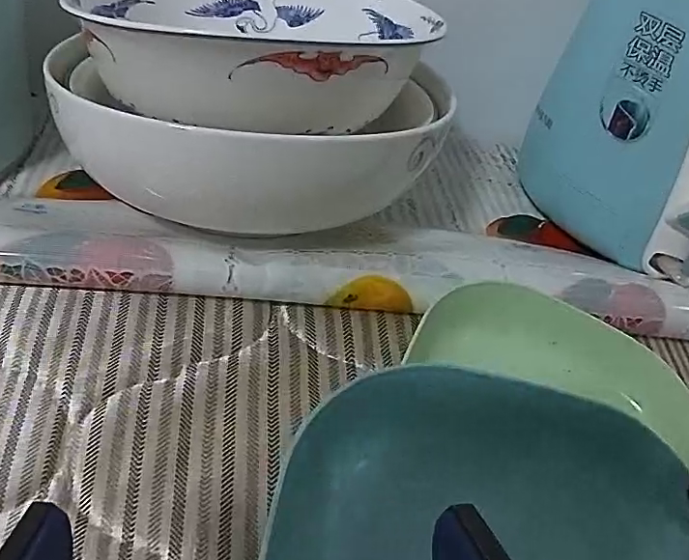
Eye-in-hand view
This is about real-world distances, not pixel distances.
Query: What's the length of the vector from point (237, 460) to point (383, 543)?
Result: About 6.9 centimetres
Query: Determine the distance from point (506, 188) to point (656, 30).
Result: About 14.7 centimetres
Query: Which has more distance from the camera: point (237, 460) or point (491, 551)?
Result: Point (237, 460)
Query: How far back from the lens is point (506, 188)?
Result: About 37.5 centimetres
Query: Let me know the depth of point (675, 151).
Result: About 27.8 centimetres
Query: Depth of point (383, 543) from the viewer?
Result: About 14.8 centimetres
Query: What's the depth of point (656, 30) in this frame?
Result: About 26.5 centimetres
